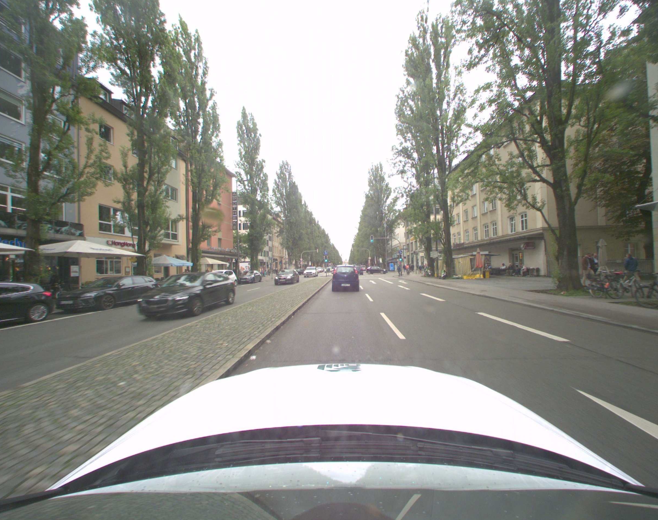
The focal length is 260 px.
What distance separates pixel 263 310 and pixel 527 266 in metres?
26.2

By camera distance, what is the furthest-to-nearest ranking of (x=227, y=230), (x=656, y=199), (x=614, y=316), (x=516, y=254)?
(x=227, y=230) > (x=516, y=254) > (x=656, y=199) > (x=614, y=316)

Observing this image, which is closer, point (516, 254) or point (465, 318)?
point (465, 318)

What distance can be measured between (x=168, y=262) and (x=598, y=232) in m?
36.9

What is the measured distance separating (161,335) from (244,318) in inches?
76.8

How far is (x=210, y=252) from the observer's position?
38.0 m

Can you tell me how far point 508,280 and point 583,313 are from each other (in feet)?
48.2

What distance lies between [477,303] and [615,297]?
16.8 ft

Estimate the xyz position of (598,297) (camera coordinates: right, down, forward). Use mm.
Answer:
(10570, 1465, 10115)

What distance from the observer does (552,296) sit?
429 inches

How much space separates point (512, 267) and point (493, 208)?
8.40 meters

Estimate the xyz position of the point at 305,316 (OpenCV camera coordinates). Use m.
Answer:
(-0.73, 1.71, 8.15)

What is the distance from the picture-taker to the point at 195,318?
848 centimetres

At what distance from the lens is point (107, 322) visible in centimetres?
844

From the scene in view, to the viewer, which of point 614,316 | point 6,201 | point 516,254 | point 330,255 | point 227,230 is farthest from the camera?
point 227,230

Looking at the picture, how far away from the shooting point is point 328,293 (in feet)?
48.5

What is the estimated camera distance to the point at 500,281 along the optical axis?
764 inches

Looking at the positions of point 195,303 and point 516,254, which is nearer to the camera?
point 195,303

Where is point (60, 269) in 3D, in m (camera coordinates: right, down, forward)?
(-20.54, 0.75, 20.78)

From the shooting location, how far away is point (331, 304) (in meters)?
10.4

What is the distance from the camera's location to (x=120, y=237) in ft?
84.2

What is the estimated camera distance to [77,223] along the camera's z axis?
21817 millimetres

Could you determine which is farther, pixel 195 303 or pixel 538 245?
pixel 538 245
